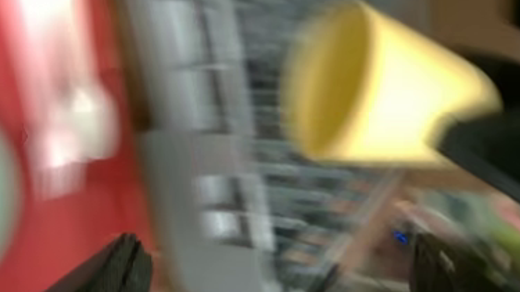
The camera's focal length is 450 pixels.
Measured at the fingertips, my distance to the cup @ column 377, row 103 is 9.7 cm.
